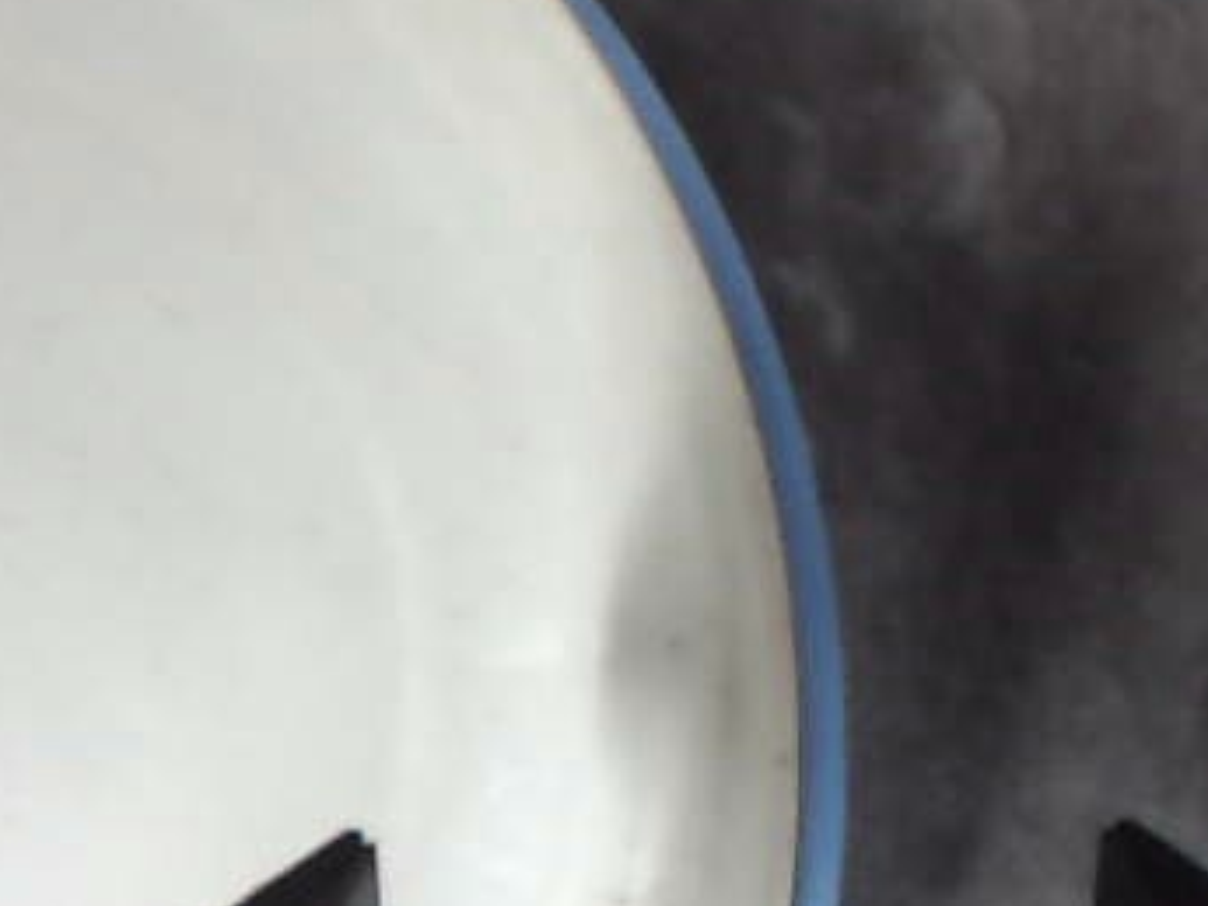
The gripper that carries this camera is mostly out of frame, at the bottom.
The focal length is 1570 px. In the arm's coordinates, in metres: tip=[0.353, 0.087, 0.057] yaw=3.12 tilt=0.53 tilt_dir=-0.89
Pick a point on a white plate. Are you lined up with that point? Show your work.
White plate: at (194, 421)
Spot straight below the gripper: (770, 866)
Error right in the picture ≈ -0.070 m
Error up in the picture ≈ 0.039 m
Picture right, in the arm's axes = (cos(yaw), sin(yaw)) = (cos(3.12), sin(3.12)) = (-1.000, 0.022)
Picture up, in the arm's axes = (-sin(yaw), cos(yaw)) = (-0.022, -1.000)
Move = error right * picture right + error up * picture up = -0.070 * (-1.000, 0.022) + 0.039 * (-0.022, -1.000) = (0.069, -0.041) m
Target = tip + move = (0.353, 0.087) + (0.069, -0.041) = (0.422, 0.046) m
Length of the move = sqrt(0.069^2 + (-0.041)^2) = 0.080 m
Lined up (within 0.02 m)? 0.080 >= 0.02, so no
